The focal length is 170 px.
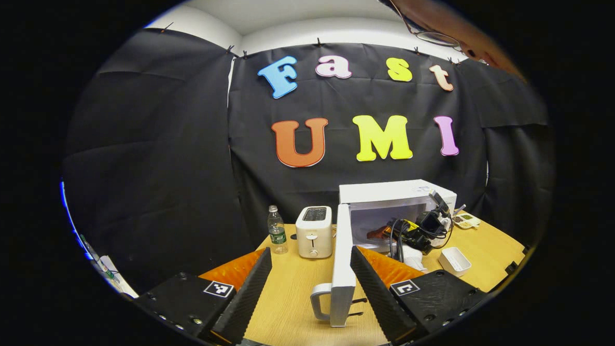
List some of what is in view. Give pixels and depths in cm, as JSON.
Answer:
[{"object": "swung-out door", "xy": [341, 278], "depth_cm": 16.5}]

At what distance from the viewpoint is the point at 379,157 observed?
84.6 centimetres

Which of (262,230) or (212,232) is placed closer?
(212,232)

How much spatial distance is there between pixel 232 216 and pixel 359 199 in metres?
0.685

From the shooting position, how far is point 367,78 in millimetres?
808

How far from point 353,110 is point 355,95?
0.112 meters

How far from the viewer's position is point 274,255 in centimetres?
54.1

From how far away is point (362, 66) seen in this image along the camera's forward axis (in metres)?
0.802

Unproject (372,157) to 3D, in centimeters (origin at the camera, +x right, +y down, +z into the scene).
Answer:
(35.3, -9.8, 84.9)

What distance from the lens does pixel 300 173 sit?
876 mm

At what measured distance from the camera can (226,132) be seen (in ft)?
2.605

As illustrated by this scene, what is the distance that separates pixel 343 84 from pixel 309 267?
1028 millimetres

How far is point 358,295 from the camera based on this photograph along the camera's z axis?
30.2cm

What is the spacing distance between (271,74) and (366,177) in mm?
900

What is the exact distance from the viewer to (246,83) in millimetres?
844

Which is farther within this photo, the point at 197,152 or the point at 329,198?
the point at 329,198

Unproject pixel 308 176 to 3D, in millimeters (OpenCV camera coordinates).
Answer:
(7, 22, 875)

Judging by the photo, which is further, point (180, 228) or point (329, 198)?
point (329, 198)
